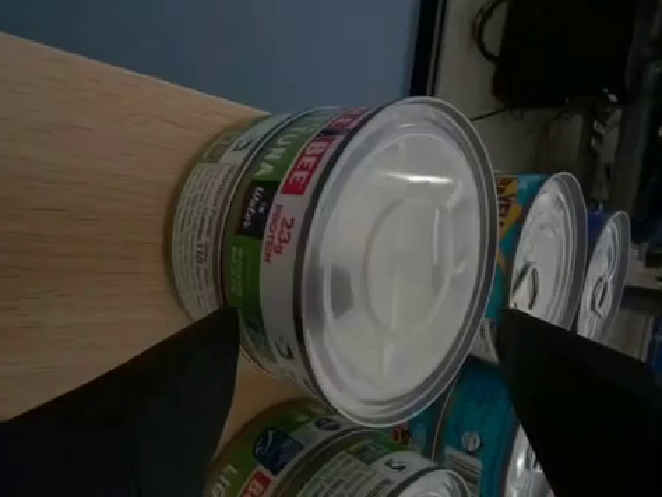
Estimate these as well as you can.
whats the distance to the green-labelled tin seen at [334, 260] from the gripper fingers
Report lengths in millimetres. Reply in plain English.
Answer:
From the end effector fingertips to the green-labelled tin seen at [334, 260] it is 18 millimetres.
